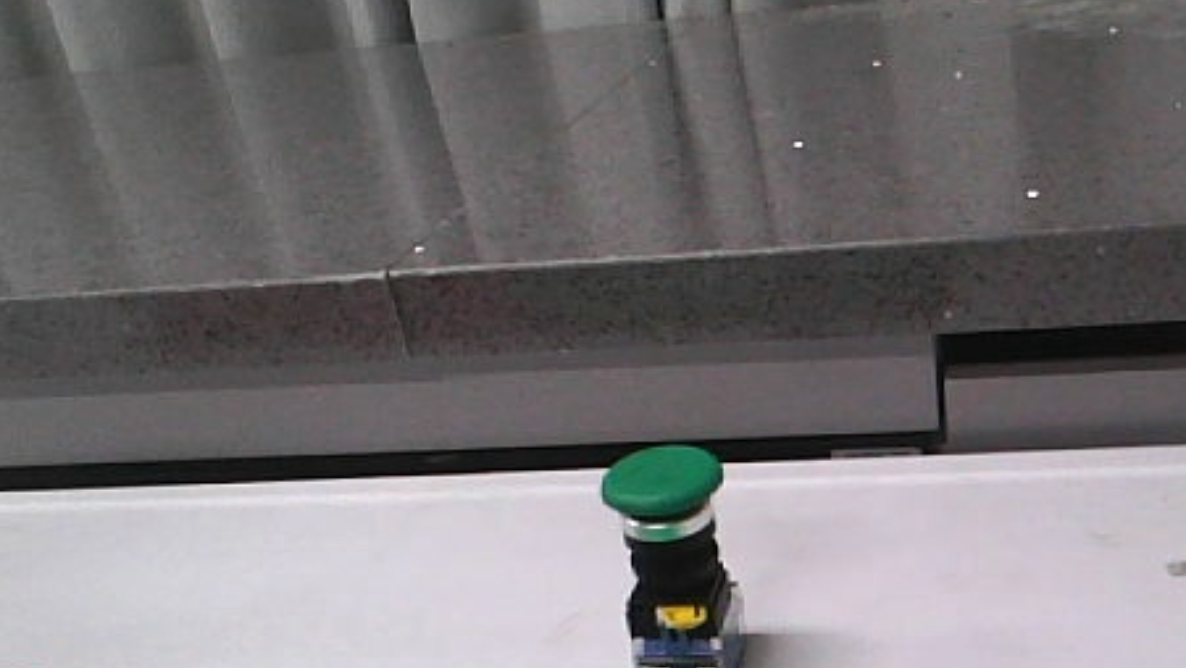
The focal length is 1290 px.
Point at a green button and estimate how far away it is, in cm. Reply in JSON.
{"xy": [664, 482], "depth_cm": 39.7}
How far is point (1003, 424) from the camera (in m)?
0.554
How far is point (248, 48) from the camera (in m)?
1.236
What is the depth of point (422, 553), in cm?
53.4
